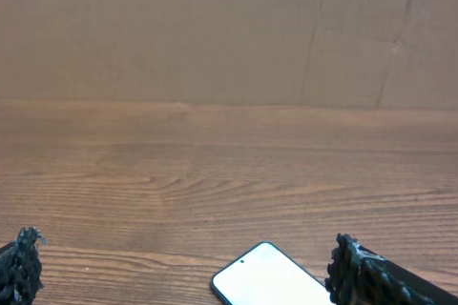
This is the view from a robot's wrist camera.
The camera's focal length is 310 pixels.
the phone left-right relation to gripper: Right.
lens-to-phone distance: 0.26 meters.
